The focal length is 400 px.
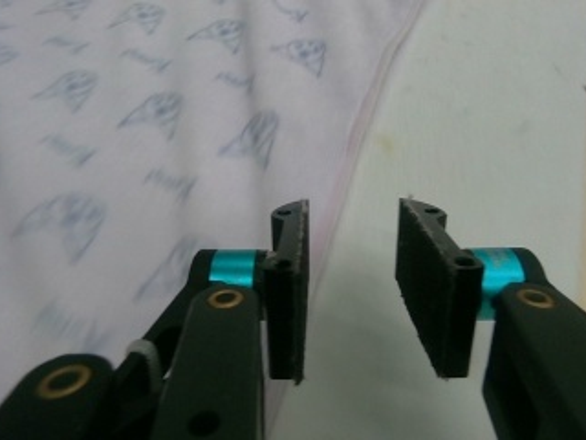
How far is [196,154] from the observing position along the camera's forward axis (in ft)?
0.533

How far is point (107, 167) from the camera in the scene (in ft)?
0.540

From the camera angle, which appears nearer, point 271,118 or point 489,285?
point 489,285

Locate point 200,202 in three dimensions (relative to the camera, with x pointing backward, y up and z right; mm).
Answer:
(-149, 6, -34)

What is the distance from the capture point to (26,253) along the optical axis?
0.146 meters

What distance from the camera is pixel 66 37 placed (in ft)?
0.725

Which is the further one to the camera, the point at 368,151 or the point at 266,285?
the point at 368,151

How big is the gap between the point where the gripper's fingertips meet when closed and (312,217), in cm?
3.0

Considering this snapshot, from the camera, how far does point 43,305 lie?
5.27 inches

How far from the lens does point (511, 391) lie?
63 millimetres

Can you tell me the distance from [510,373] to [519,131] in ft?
0.387

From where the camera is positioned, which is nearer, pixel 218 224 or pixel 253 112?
pixel 218 224

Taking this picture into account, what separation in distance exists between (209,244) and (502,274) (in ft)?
0.311

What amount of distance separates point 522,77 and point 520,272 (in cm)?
13.0

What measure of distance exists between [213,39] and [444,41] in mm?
114

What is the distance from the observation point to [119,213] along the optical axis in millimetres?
151

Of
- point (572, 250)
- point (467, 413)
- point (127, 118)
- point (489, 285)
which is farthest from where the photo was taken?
point (127, 118)

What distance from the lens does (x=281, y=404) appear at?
0.109 m

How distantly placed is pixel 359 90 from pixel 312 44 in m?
0.041

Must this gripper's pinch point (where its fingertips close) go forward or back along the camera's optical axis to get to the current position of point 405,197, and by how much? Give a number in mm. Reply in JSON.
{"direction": "forward", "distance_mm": 28}

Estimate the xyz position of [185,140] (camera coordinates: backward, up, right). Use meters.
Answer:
(-0.168, 0.033, -0.044)

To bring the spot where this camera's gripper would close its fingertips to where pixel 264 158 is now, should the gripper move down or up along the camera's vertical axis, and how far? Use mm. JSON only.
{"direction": "up", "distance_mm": 30}

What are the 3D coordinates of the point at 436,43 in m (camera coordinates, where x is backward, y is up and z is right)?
(-0.184, 0.084, 0.068)

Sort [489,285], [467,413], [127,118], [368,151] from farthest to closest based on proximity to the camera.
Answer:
[127,118] → [368,151] → [467,413] → [489,285]

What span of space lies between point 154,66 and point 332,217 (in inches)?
4.90

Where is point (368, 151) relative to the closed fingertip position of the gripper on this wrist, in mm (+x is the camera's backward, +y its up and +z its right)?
(-41, 33, 15)

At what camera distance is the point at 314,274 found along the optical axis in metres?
0.128
